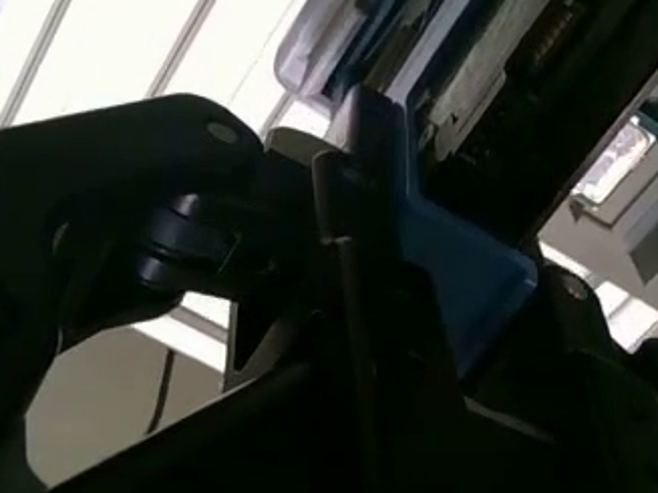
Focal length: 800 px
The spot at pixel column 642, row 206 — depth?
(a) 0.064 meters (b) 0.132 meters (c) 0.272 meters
c
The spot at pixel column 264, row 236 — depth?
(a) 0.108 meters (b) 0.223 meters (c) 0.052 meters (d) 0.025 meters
a
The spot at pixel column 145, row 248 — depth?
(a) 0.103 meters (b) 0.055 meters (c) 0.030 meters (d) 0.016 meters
a
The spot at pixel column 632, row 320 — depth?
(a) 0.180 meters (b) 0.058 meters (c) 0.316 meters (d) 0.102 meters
c
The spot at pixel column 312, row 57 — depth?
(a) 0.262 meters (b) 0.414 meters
a
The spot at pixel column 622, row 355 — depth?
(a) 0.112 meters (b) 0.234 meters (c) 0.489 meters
a
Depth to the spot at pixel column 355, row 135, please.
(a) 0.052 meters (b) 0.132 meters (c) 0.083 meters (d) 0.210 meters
b
